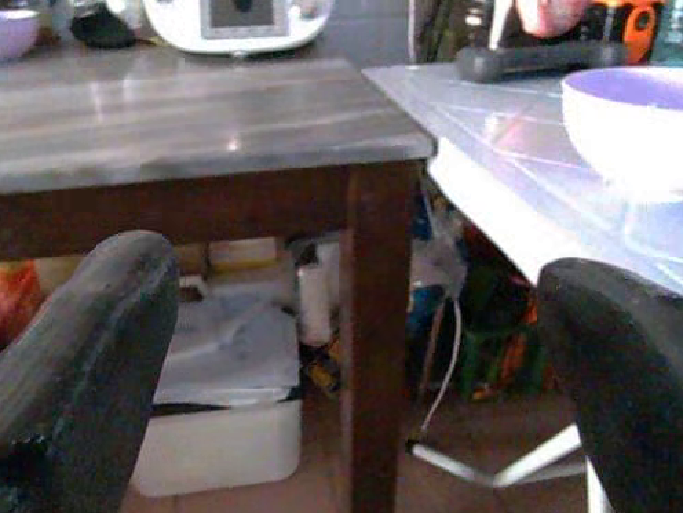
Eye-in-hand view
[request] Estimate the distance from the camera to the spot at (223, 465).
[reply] Approx. 0.955 m
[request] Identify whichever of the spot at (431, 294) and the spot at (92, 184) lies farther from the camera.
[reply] The spot at (431, 294)
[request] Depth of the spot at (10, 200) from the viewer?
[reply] Approx. 0.426 m
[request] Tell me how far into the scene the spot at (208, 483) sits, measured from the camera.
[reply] Approx. 0.978 m
